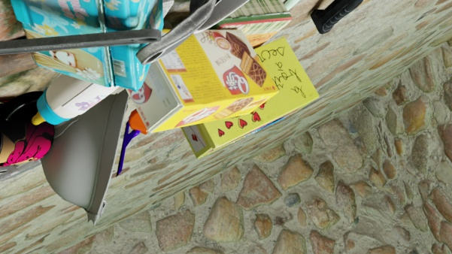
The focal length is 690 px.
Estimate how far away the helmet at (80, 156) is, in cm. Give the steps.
Edges: (127, 92), (88, 217)
Physical size ~ 18.5 cm
Size in the image = sqrt((127 - 88)**2 + (217 - 92)**2) = 131 px
Distance = focal length * physical size / size in the image = 690 * 18.5 / 131 = 97.4 cm
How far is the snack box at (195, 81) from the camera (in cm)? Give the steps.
Edges: (132, 101), (260, 61)
Physical size ~ 17.2 cm
Size in the image = sqrt((260 - 132)**2 + (101 - 61)**2) = 134 px
Distance = focal length * physical size / size in the image = 690 * 17.2 / 134 = 88.6 cm
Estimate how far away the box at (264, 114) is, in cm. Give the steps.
Edges: (182, 128), (302, 66)
Physical size ~ 21.7 cm
Size in the image = sqrt((302 - 182)**2 + (128 - 66)**2) = 135 px
Distance = focal length * physical size / size in the image = 690 * 21.7 / 135 = 110.9 cm
